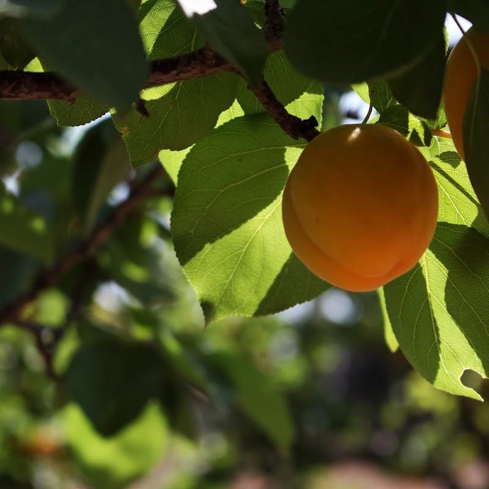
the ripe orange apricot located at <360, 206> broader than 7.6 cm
No.
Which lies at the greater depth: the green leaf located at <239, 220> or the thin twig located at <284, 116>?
Probably the green leaf.
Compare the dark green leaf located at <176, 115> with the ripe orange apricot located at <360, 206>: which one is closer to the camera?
The ripe orange apricot is nearer the lens.
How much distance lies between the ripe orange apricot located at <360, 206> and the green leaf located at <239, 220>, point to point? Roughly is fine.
roughly 3 in
